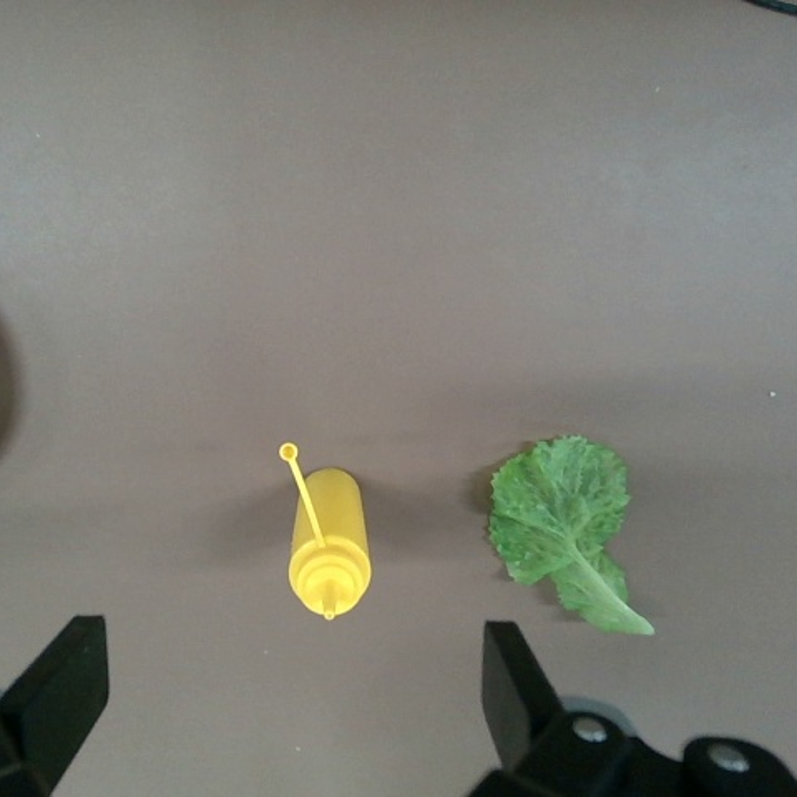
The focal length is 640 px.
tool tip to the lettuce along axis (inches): 13
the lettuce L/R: right
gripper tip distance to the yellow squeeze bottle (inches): 8
